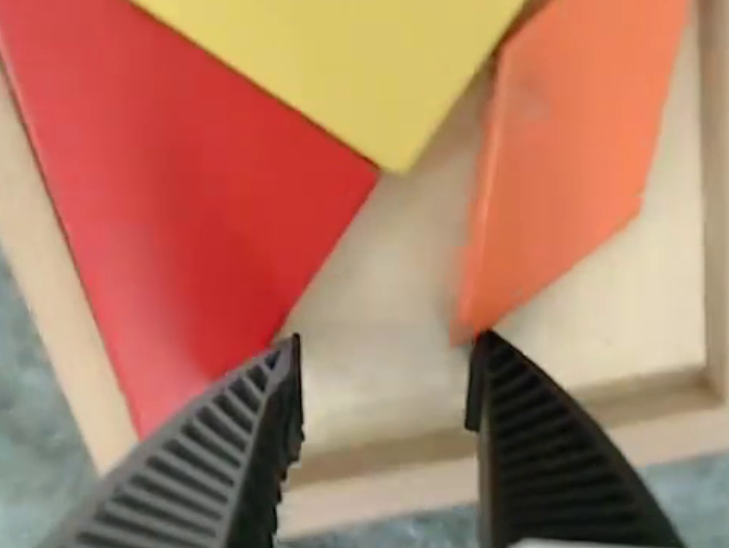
camera-to-red triangle at <162, 196> distance: 10 centimetres
camera-to-orange parallelogram at <575, 133> distance: 10 centimetres
camera-to-yellow triangle at <316, 10> distance: 9 centimetres
camera-to-spot at pixel <725, 399> distance: 12 centimetres
